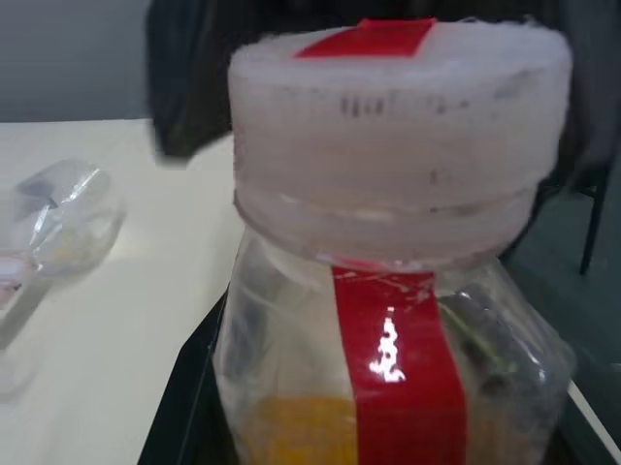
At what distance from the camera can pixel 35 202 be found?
0.264 meters

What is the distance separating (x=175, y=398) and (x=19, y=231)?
0.262 m

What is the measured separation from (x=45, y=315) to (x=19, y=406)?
68 millimetres

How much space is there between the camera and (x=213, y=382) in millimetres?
61

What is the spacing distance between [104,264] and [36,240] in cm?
5.1

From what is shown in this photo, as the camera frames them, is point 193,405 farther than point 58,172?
No

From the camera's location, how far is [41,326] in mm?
246

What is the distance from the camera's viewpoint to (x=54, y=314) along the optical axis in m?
0.255

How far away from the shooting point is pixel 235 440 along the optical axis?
0.060m

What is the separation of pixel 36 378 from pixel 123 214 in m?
0.168

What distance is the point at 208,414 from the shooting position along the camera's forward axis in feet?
0.192

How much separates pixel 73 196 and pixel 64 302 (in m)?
0.080

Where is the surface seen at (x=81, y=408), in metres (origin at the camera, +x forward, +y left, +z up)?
(0.200, 0.121, -0.092)

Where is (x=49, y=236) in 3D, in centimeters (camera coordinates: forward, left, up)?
(26.2, 18.0, -0.1)

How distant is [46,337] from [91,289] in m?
0.044

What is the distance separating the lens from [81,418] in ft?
0.642

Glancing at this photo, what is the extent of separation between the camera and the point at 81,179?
299 millimetres

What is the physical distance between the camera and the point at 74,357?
227mm

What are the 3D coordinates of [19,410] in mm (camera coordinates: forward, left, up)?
(200, 154, -93)
